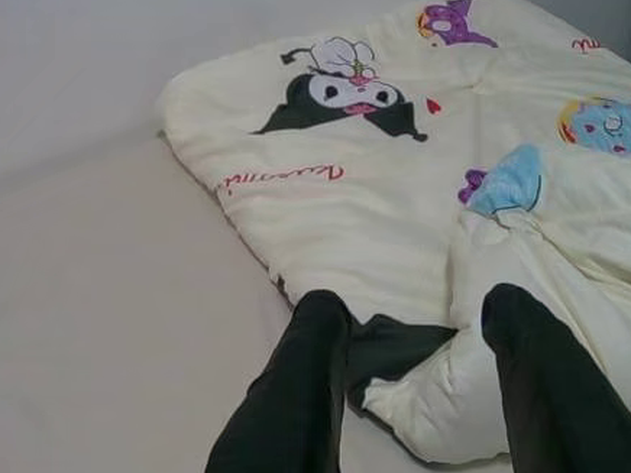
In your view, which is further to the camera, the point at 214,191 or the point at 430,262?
the point at 214,191

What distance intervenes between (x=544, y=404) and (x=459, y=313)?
0.35 metres

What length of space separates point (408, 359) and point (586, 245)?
0.542 ft

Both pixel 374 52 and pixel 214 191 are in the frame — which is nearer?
pixel 214 191

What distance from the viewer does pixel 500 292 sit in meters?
0.10

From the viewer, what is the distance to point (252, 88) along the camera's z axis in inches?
30.50

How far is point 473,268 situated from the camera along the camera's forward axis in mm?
443

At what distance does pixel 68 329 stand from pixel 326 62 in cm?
45.9

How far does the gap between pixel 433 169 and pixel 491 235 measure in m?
0.18

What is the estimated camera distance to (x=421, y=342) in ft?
1.56

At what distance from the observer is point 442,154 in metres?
0.66

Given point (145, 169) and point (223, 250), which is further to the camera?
point (145, 169)

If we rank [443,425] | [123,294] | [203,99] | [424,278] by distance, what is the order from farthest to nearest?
[203,99]
[123,294]
[424,278]
[443,425]

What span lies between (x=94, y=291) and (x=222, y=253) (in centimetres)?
13.4

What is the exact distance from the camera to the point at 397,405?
0.44 m

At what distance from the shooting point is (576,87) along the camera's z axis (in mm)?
738

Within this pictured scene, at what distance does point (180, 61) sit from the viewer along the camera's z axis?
32.53 inches

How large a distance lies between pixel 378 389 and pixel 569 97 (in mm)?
479

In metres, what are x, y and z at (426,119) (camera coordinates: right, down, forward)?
(0.137, -0.144, 0.714)

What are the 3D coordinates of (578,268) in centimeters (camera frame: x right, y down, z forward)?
(20.1, 2.5, 43.6)

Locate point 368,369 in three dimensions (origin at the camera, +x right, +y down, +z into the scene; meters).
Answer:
(0.044, 0.107, 0.477)

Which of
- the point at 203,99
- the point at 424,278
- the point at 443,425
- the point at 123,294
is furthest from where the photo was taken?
the point at 203,99

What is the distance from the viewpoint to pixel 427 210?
1.935 ft
